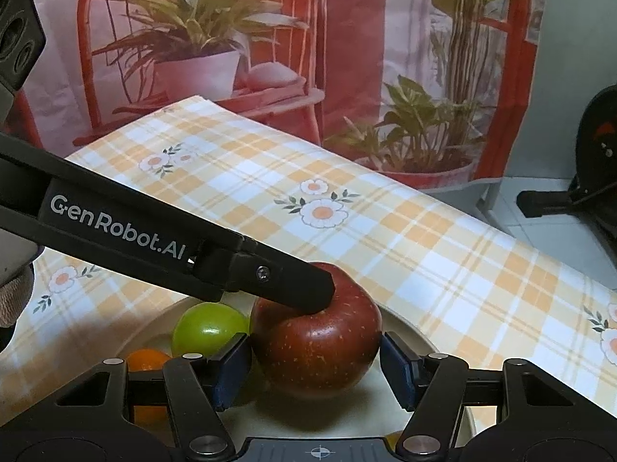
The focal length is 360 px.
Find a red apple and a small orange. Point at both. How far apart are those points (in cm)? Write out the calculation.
Red apple: at (314, 356), depth ~ 12.4 cm
Small orange: at (144, 358), depth ~ 16.5 cm
Gap across the image ~ 8.8 cm
Depth gap = 16.5 - 12.4 = 4.1 cm
Distance = sqrt(gap across the image**2 + depth gap**2) = sqrt(8.8**2 + 4.1**2) = 9.7 cm
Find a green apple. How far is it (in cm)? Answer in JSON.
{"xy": [204, 329], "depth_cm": 16.8}
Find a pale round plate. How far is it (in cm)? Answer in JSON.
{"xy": [369, 410], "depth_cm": 17.7}
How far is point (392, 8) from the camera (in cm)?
51.6
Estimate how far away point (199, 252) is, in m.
0.08
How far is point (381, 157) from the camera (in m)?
0.74
